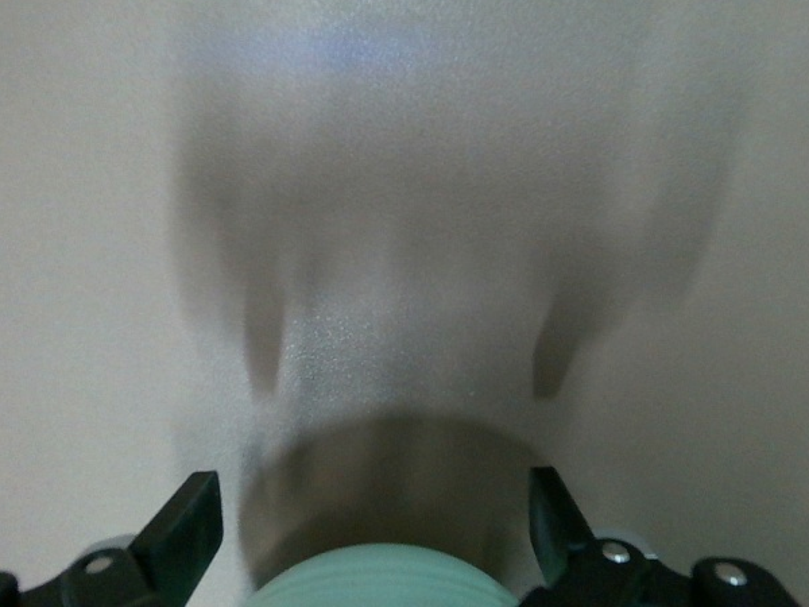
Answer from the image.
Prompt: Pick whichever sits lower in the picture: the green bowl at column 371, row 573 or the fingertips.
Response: the green bowl at column 371, row 573

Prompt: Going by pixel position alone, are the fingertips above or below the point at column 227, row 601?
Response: above

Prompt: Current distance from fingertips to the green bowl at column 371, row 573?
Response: 37 millimetres

